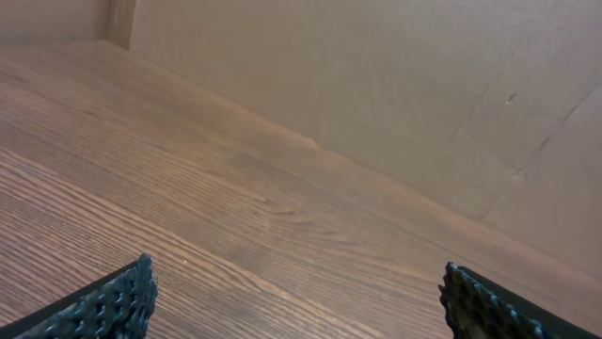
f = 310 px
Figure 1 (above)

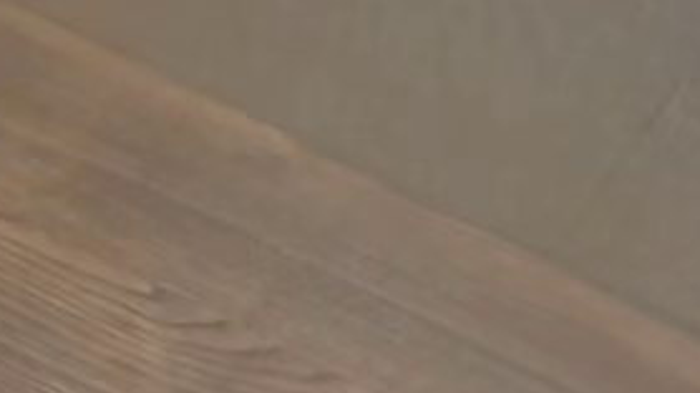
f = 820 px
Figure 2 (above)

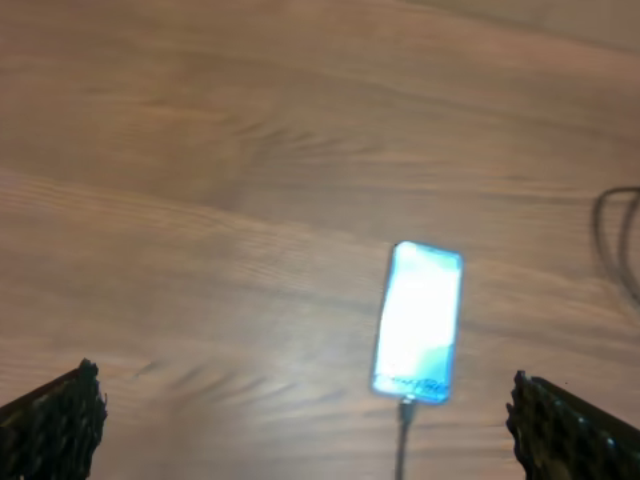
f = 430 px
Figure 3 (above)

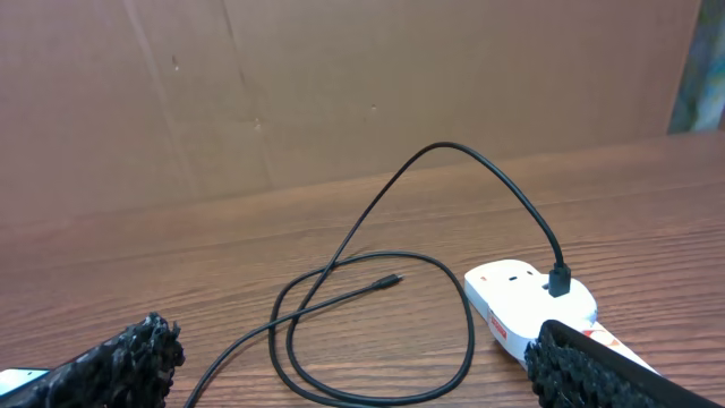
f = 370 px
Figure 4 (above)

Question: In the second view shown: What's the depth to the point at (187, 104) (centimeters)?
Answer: 59.1 centimeters.

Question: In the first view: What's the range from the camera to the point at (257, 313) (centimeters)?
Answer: It's roughly 26.8 centimeters from the lens.

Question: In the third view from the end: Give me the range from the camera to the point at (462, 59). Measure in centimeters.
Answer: Depth: 60.2 centimeters.

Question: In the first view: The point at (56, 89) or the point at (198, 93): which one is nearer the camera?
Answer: Closer: the point at (56, 89)

